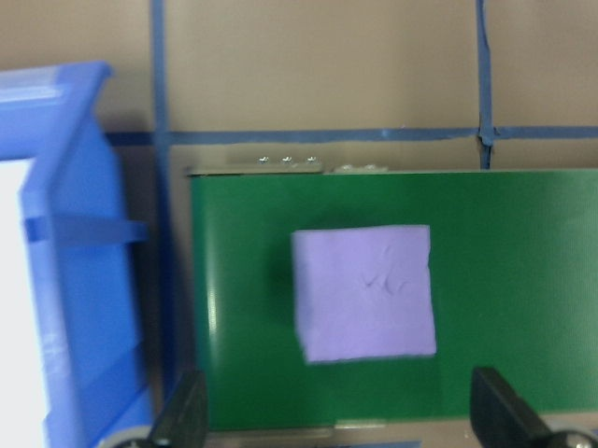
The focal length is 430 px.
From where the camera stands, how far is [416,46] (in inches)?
12.65

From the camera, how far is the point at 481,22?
12.73 inches

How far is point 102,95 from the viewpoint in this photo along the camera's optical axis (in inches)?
12.27

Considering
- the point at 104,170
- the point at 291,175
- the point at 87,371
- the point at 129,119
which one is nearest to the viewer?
the point at 87,371

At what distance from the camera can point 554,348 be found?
256mm

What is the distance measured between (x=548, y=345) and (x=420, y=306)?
0.089 m

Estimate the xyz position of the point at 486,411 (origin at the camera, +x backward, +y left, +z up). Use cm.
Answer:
(-12.9, -5.5, -5.6)

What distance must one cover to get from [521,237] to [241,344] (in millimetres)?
176

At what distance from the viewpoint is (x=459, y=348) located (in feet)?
0.832

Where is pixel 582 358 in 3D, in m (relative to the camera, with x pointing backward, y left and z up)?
(-0.257, -0.167, -0.080)

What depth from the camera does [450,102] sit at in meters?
0.323

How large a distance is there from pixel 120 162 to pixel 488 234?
252mm

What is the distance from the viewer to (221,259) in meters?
0.247

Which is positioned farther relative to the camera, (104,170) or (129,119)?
(129,119)

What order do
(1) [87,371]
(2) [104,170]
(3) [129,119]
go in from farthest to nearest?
(3) [129,119]
(2) [104,170]
(1) [87,371]

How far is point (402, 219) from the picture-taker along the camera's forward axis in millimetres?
251

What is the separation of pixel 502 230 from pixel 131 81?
27.0 centimetres

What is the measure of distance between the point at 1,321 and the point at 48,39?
19.9 cm

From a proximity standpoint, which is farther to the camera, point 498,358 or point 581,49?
point 581,49

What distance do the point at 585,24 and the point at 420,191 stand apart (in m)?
0.213

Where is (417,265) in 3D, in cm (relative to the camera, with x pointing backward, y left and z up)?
(-23.7, -6.3, -2.3)

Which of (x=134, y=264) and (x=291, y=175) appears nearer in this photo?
(x=291, y=175)

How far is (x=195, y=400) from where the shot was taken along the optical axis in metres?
0.128
